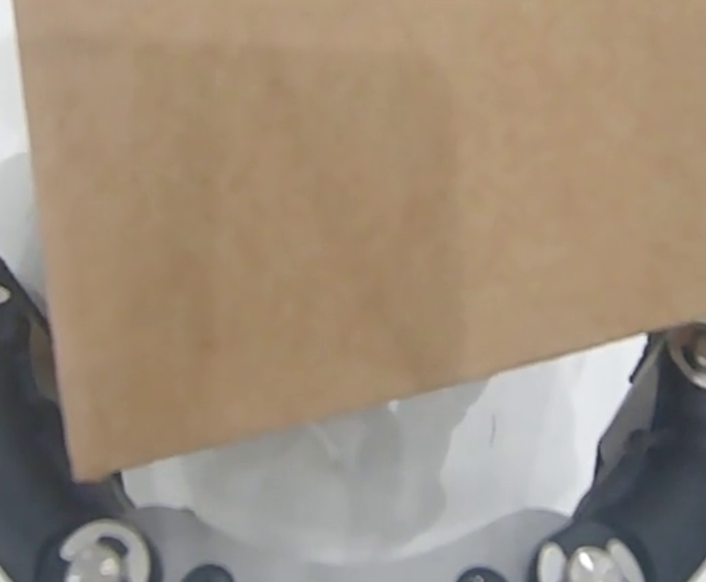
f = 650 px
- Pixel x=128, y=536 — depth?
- Maybe 66 millimeters.
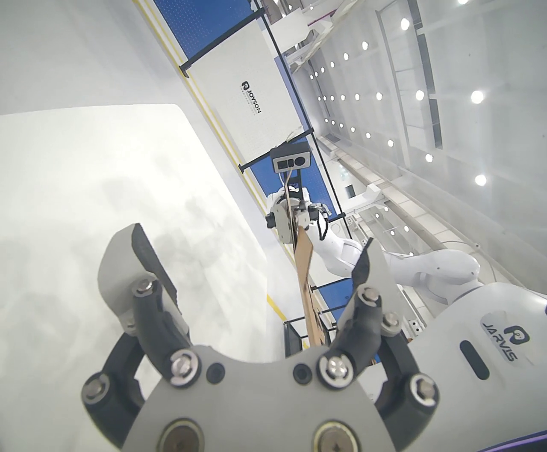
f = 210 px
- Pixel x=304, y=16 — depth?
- Maybe 3824 millimeters.
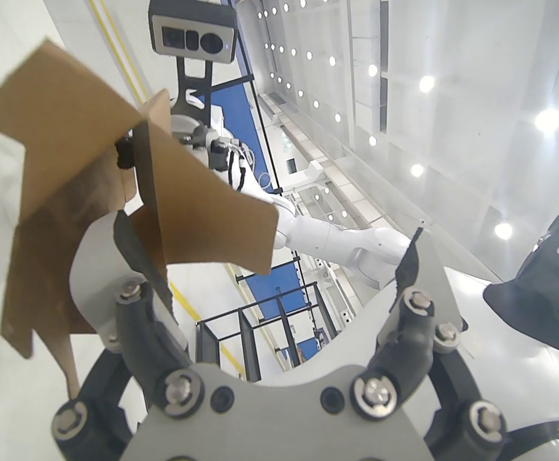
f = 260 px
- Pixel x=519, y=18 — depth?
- Maybe 2391 millimeters.
